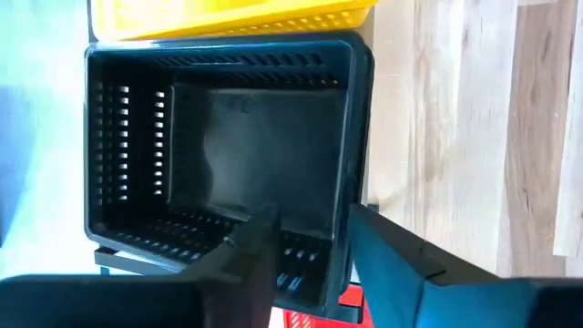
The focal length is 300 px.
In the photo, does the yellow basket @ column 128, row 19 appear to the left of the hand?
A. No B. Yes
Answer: B.
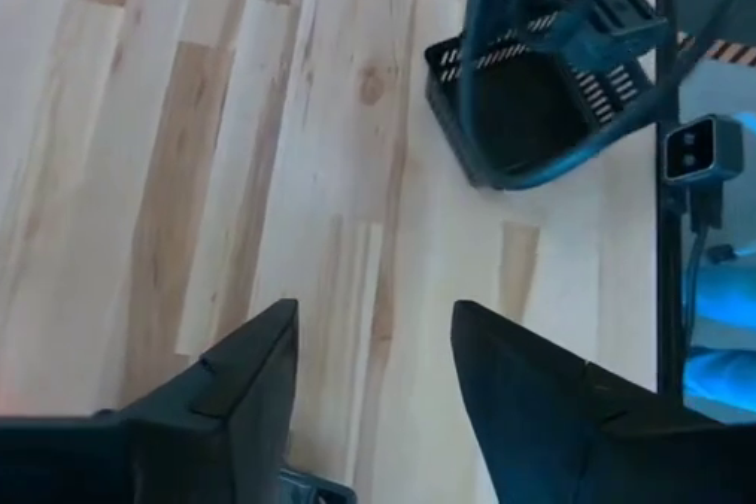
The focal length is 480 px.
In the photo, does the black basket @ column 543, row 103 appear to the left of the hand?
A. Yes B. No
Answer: B.
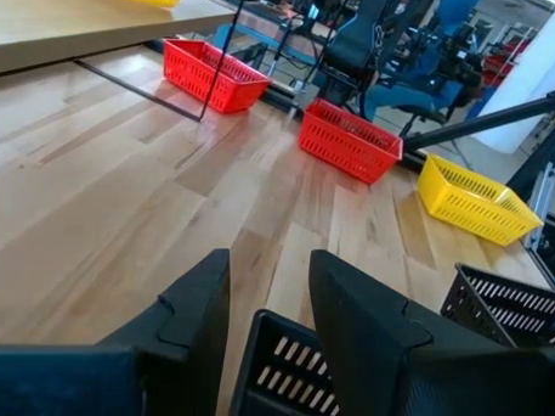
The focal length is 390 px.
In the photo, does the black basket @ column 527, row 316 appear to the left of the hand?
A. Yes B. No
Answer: B.
